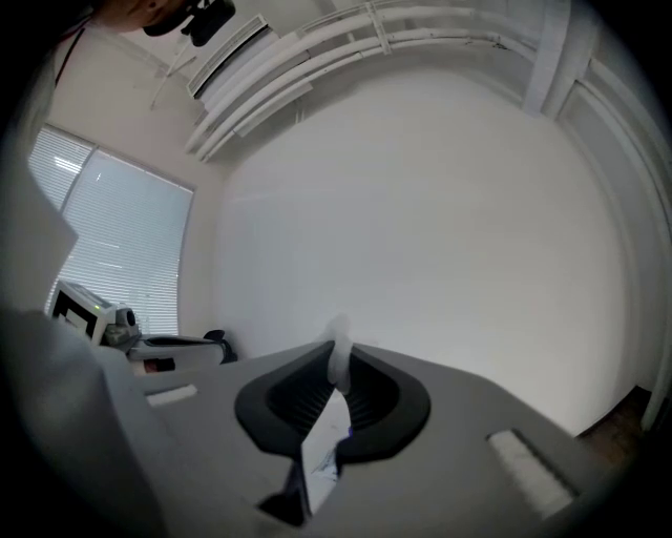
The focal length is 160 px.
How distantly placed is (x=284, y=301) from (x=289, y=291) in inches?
2.38

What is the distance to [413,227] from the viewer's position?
0.573 meters

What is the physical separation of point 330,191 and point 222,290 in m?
1.062

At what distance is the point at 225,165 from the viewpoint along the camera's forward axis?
1364 mm

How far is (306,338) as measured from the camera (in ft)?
2.304

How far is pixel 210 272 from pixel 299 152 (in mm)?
1206

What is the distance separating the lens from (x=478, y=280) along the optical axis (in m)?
0.453

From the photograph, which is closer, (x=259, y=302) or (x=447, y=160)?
(x=447, y=160)

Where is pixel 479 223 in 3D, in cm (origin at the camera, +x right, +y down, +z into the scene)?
(52.4, -16.4, 46.8)

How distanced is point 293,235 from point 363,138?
2.185 ft

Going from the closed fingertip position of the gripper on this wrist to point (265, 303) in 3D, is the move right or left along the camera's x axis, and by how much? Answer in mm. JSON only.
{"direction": "left", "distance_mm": 410}

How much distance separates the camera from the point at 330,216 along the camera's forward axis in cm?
73.3

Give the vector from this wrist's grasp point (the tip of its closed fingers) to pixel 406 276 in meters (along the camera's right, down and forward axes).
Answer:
(0.259, -0.017, 0.455)

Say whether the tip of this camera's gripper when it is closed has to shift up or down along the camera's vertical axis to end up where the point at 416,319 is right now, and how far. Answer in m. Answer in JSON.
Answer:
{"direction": "down", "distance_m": 0.140}

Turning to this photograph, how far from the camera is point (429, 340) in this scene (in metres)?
0.497

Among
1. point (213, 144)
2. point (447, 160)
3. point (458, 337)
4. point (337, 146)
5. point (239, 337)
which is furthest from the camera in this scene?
point (213, 144)

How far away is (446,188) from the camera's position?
53.1cm

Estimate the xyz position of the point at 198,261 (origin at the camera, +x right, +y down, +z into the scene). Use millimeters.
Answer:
(-1180, -50, 1079)

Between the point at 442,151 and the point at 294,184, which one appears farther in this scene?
the point at 294,184

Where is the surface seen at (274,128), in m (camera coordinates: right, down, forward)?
(-0.601, -1.290, 1.138)

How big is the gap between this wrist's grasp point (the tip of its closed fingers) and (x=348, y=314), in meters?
0.551

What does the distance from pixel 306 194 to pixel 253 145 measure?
3.705 ft

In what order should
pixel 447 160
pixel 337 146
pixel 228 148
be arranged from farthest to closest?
1. pixel 228 148
2. pixel 337 146
3. pixel 447 160

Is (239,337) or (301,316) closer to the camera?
(301,316)

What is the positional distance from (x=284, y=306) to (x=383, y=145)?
965 mm

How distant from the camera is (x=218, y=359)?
143mm

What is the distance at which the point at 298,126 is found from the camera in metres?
0.984
